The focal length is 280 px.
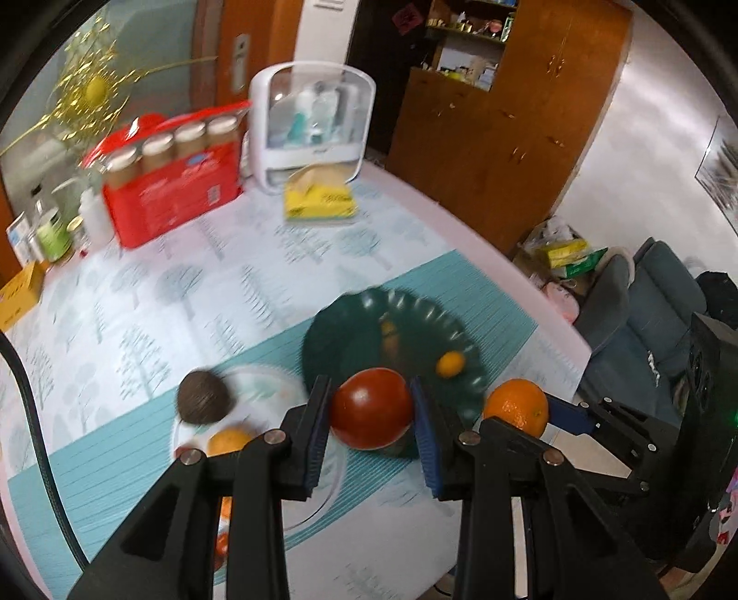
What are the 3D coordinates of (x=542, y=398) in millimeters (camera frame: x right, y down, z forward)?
(108, 53, 146)

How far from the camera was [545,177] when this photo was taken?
1.318m

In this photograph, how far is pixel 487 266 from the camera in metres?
0.543

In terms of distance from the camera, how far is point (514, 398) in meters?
0.149

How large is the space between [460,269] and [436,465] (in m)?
0.490

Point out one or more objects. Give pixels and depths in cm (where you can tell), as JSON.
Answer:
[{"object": "red tomato", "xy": [372, 409], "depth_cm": 10.2}, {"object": "dark green scalloped bowl", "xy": [351, 323], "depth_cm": 37.6}, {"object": "yellow tissue box", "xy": [321, 201], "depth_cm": 48.0}, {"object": "red jar pack", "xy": [173, 194], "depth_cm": 39.2}, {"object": "armchair", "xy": [646, 305]}]

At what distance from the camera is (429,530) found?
9.33 inches

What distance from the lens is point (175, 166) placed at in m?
0.357

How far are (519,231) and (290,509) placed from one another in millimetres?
1921

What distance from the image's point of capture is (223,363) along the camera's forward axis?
0.316 meters

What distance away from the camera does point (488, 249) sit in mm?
582

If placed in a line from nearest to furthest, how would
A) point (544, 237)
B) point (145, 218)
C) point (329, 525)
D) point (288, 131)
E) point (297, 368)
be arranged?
point (329, 525) < point (297, 368) < point (145, 218) < point (288, 131) < point (544, 237)

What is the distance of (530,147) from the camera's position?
1289 mm

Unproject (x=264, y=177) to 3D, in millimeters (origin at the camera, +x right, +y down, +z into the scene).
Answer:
(-215, -282, 517)

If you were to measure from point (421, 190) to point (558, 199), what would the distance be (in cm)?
107.9

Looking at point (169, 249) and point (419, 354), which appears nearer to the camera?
point (419, 354)

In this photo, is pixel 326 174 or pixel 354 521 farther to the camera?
pixel 326 174

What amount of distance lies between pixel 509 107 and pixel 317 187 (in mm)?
1599
